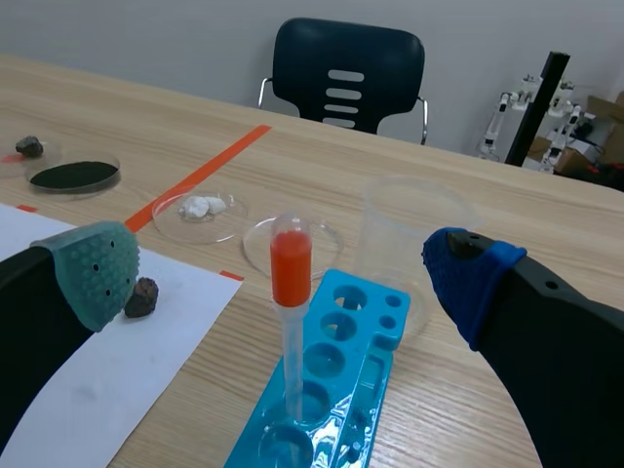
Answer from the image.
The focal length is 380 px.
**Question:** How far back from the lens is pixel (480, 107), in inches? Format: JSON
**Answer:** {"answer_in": 66.5}

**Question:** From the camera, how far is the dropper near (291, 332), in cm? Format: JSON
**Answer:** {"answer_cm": 12.8}

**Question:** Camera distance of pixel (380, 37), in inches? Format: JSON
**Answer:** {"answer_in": 43.4}

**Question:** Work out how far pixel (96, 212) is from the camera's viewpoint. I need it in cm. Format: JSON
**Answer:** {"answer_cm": 36.5}

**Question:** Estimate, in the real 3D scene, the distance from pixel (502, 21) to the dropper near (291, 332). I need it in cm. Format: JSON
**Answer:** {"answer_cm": 174.0}

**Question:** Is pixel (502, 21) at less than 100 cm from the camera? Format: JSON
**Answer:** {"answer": false}

